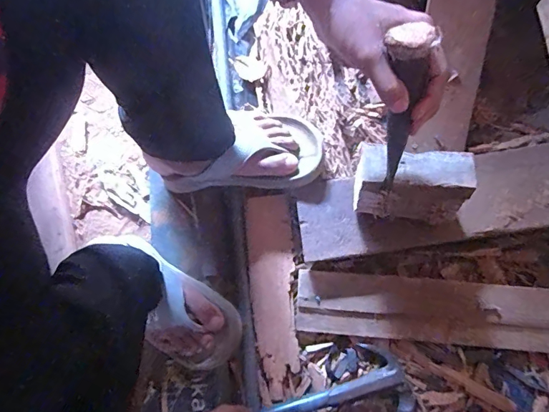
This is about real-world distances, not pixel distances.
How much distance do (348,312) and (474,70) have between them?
0.43m

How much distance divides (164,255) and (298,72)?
37.5 cm

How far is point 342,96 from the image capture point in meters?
0.72

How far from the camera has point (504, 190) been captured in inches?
24.24

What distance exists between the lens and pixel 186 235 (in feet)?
2.28

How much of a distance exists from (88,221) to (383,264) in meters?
0.51

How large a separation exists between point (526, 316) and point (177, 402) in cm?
52.7

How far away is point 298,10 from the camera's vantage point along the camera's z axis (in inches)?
27.60

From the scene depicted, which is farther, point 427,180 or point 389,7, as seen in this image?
point 427,180

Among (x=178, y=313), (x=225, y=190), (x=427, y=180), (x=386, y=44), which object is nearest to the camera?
(x=386, y=44)

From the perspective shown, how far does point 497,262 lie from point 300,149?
0.34 m

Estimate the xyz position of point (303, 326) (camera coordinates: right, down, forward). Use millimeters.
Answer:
(43, 183, 631)

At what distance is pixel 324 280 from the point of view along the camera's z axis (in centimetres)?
63.9

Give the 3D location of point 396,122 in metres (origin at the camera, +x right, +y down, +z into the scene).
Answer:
(0.122, -0.084, 0.423)

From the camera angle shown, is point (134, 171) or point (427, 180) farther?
point (134, 171)

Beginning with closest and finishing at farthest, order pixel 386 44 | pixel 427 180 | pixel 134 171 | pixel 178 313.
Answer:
pixel 386 44
pixel 427 180
pixel 178 313
pixel 134 171

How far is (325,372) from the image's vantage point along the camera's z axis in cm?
63.4

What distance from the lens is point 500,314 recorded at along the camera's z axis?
1.980ft

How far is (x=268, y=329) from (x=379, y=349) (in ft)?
0.55

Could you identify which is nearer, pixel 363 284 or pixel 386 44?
pixel 386 44

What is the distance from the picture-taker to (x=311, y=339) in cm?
63.4

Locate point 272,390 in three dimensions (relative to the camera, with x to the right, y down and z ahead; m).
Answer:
(-0.003, 0.276, 0.622)

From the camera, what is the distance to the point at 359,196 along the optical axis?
539 millimetres
